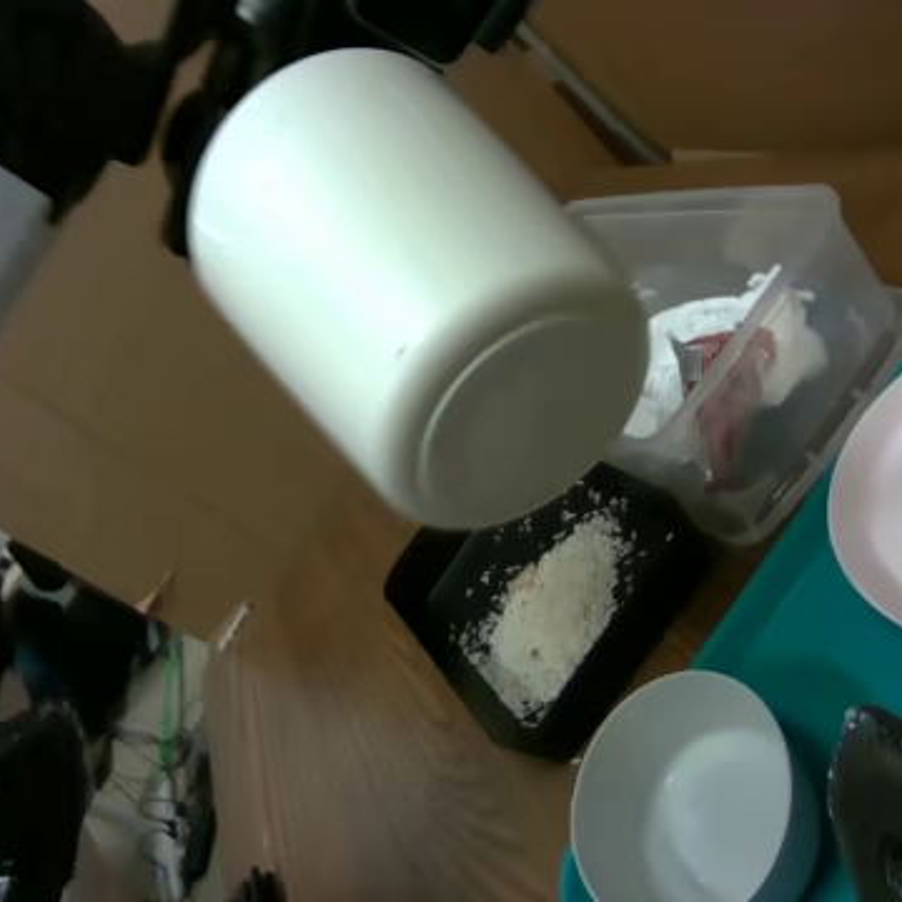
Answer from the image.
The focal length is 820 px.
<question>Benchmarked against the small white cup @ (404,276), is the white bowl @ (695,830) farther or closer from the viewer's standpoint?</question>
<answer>Farther.</answer>
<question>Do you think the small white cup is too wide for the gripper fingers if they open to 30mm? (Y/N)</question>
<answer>Y.</answer>
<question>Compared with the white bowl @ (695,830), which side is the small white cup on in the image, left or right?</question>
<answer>Left.</answer>
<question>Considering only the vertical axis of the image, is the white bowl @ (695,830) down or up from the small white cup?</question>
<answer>Down.</answer>
